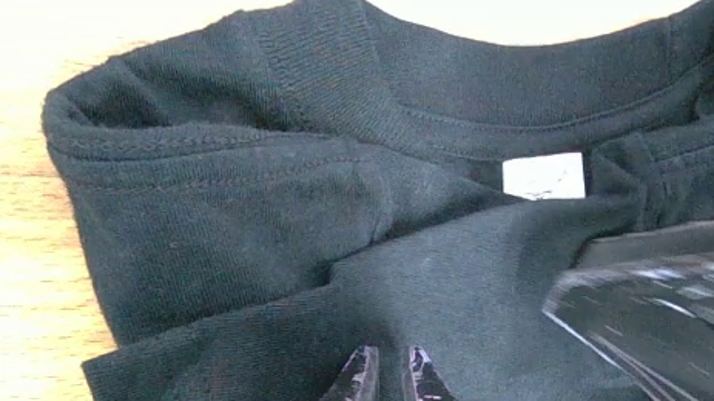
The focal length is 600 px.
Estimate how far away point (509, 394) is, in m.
0.175
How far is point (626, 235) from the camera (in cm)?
17.0
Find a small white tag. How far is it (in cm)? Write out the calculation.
Position in the image: (543, 176)
Opposite edges: (543, 157), (544, 198)
Apparent size = √((544 - 543)² + (198 - 157)²) = 41 px
Physical size ≈ 1.2 cm
Distance from the camera = focal length · physical size / apparent size = 600 · 1.2 / 41 = 17.6 cm
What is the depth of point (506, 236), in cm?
16.6
